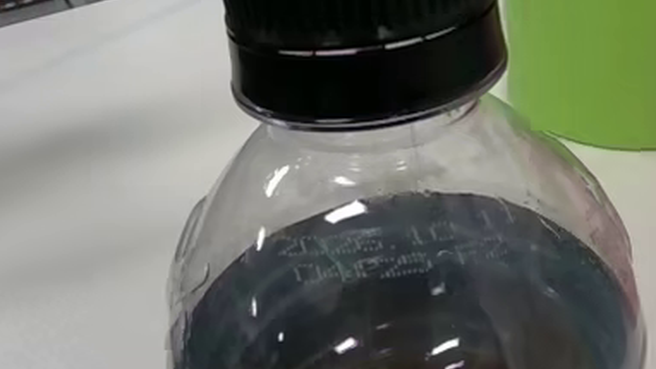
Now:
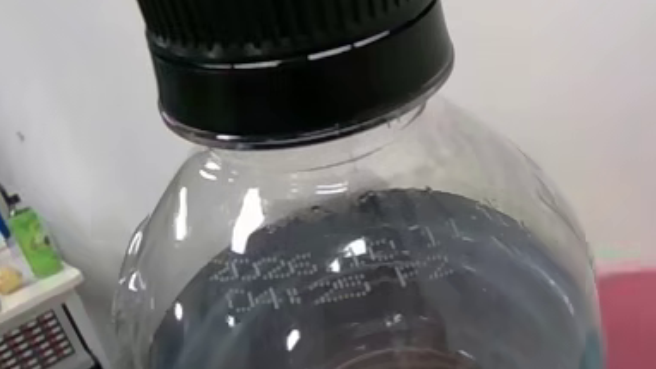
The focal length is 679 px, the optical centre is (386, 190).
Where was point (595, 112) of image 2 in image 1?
out of view
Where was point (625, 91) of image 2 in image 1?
out of view
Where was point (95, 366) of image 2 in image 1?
hidden
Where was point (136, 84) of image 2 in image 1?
out of view
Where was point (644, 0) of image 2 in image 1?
out of view
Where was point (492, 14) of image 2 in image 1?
out of view
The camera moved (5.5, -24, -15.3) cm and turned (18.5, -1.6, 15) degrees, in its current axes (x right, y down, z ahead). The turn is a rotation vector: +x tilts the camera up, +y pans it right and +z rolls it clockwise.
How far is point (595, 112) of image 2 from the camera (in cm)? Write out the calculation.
Same point in image 1: out of view, so can't triangulate
Depth ~ 44.2 cm
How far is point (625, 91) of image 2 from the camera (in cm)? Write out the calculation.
Same point in image 1: out of view, so can't triangulate
Depth ~ 41.9 cm
